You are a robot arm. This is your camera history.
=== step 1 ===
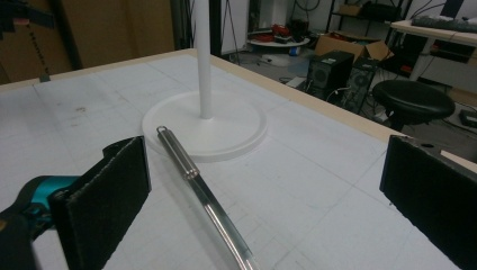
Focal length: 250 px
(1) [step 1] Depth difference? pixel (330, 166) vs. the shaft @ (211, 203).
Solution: 8.2 cm
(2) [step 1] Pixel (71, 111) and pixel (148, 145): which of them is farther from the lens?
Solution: pixel (71, 111)
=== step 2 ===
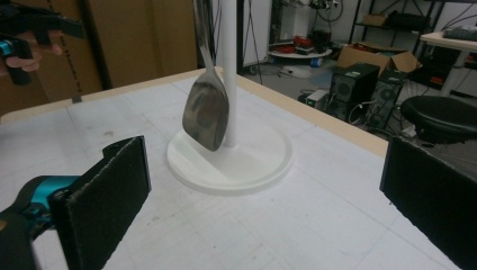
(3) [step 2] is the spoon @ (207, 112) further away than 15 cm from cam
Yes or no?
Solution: yes
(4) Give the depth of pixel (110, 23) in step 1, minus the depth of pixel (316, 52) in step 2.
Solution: -158.7 cm
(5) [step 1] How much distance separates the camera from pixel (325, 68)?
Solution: 172.9 cm
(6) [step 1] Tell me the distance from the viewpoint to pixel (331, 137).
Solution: 39.8 cm
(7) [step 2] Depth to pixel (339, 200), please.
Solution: 32.5 cm
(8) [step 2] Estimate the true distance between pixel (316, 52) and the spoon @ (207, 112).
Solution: 331.5 cm
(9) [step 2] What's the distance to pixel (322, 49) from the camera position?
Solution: 334.1 cm
